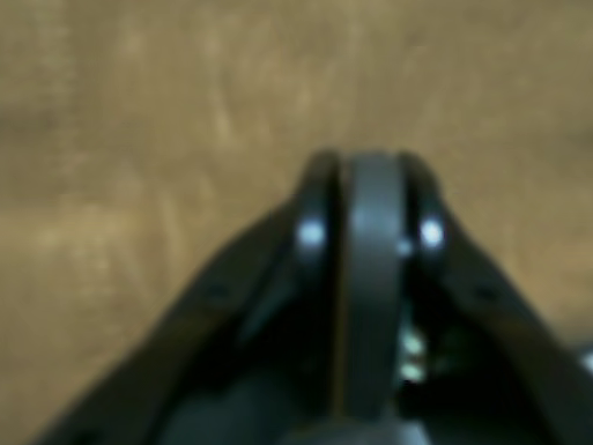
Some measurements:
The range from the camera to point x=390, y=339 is 10 cm.
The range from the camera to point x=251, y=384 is 9 cm.
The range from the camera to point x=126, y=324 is 13 cm.
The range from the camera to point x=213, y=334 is 8 cm.
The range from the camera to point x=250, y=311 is 9 cm.
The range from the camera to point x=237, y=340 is 8 cm.
